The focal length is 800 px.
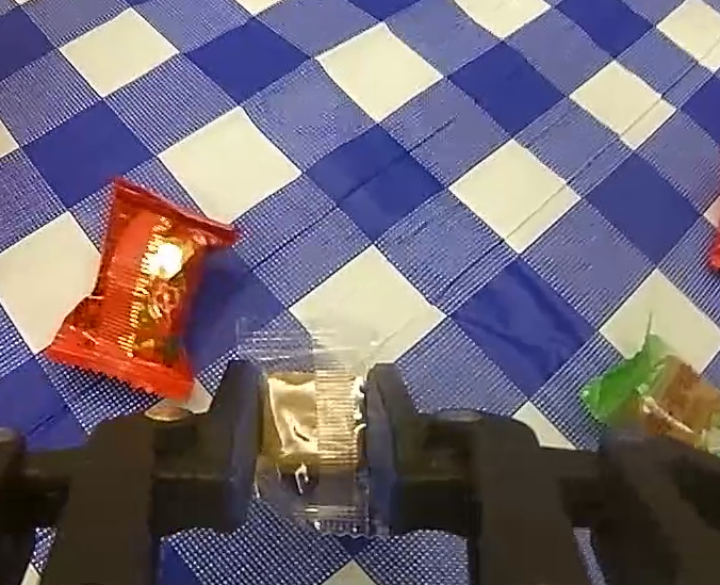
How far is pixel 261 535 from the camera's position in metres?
0.162

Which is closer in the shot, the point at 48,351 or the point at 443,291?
the point at 48,351

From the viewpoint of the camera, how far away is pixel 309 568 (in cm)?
16.0

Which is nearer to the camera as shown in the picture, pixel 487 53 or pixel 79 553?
pixel 79 553

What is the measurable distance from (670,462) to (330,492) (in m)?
0.068

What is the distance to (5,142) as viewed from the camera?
7.91 inches

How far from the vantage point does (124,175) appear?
20.0 centimetres

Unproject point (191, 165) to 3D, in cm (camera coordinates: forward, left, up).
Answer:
(20.3, 4.4, 3.3)

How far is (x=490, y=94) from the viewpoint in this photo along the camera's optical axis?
8.90 inches

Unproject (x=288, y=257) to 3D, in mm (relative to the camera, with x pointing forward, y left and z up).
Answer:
(194, 18, 9)

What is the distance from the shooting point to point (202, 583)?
156mm

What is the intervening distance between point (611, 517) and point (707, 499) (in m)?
0.012

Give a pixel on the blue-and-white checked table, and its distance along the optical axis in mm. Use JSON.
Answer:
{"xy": [444, 25], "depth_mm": 238}

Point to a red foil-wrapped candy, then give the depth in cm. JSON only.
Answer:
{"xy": [143, 291], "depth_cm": 16.8}

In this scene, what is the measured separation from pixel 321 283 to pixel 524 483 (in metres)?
0.110

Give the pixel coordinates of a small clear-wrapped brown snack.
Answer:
[303, 429]

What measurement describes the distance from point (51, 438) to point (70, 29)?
0.129 metres

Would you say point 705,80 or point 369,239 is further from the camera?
point 705,80

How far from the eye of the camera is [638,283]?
0.201 meters

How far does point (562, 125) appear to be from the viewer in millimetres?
224
